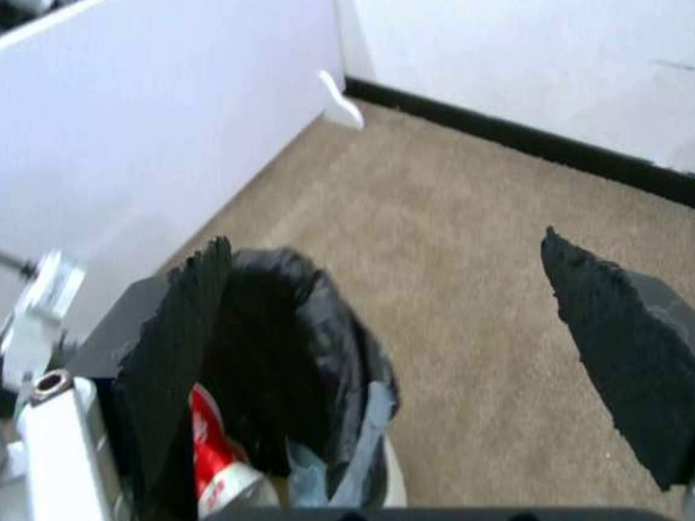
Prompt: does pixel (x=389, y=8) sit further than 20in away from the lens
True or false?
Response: True.

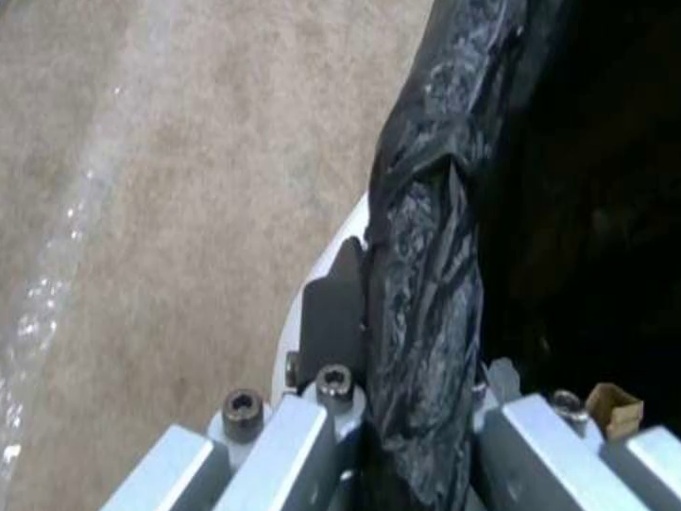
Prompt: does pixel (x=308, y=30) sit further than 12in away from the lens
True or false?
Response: True.

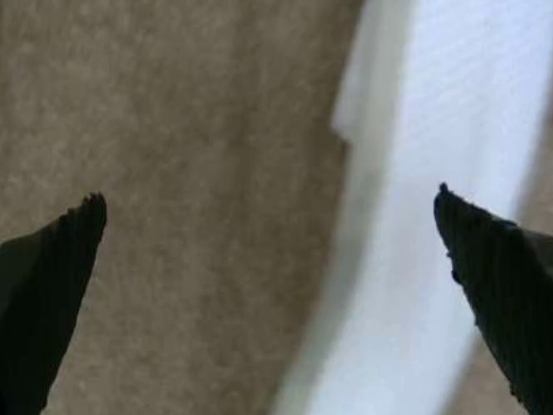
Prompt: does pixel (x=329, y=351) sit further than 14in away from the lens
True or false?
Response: False.

